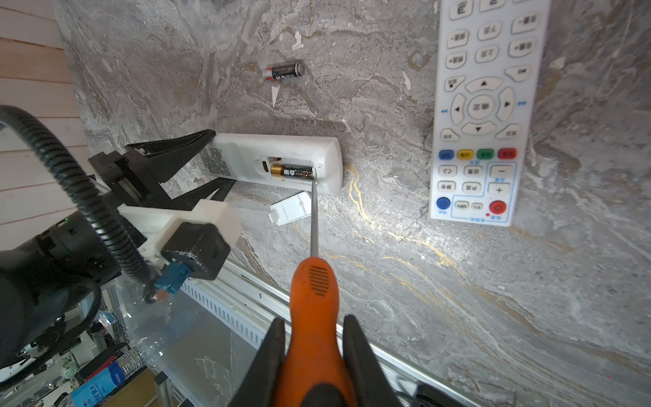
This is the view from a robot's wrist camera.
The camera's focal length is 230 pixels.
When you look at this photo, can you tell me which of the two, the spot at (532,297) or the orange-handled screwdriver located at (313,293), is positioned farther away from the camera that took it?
The spot at (532,297).
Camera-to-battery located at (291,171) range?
8.3 inches.
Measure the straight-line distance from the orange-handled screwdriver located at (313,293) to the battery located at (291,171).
5.6 inches.
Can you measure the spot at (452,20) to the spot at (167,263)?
9.0 inches.
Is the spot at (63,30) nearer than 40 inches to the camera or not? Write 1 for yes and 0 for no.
1
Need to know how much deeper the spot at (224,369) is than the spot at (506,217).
11.9 inches.
